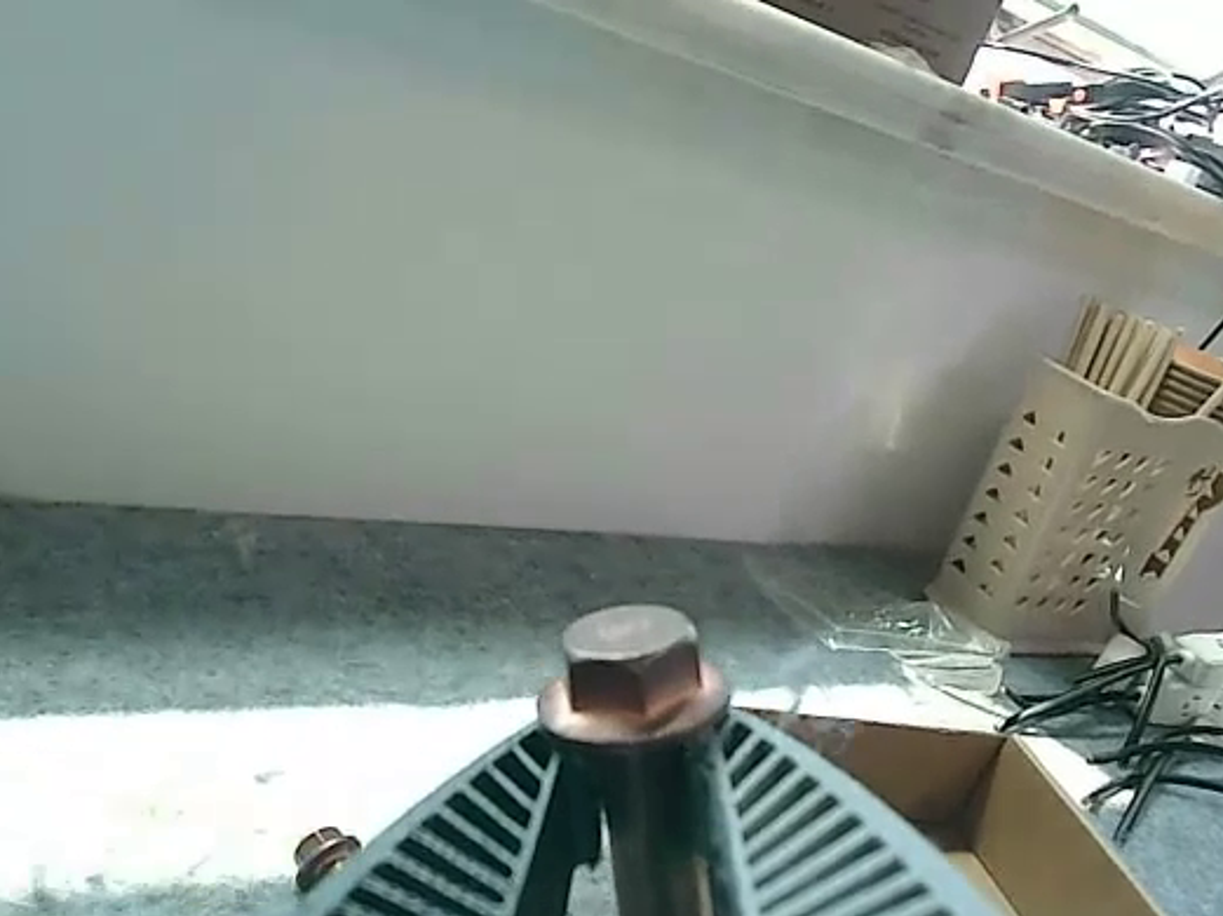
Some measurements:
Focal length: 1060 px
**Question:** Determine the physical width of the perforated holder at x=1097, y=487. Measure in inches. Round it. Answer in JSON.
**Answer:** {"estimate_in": 5}

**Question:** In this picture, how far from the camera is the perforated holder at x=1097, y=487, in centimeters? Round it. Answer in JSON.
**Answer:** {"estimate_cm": 58}

